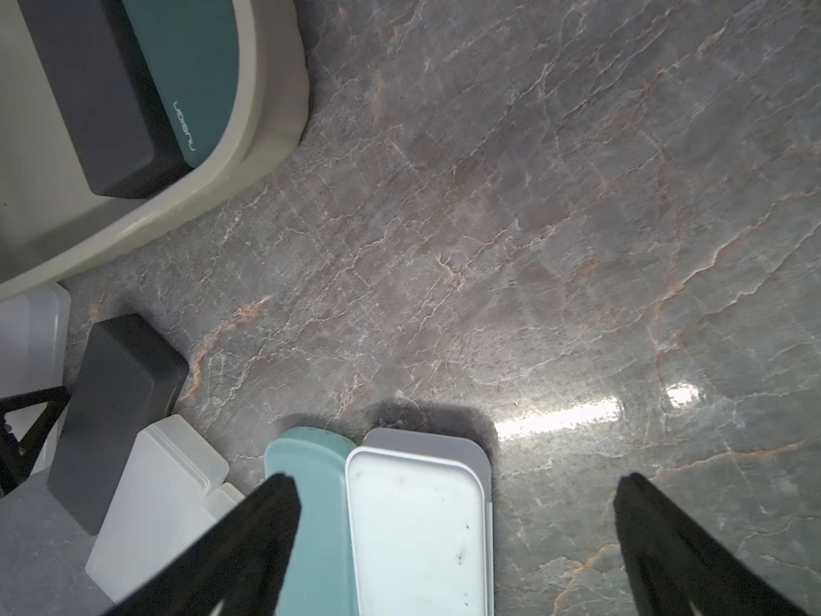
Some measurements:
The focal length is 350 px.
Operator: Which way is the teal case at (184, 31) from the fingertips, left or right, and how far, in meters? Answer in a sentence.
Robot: The TCP must translate sideways to align with the teal case at (184, 31), by 0.145 m left.
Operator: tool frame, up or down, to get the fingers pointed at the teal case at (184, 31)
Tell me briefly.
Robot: Go up.
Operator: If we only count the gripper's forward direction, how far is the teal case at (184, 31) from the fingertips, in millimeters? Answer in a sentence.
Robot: The along-axis distance from the fingertips to the teal case at (184, 31) works out to 162 mm.
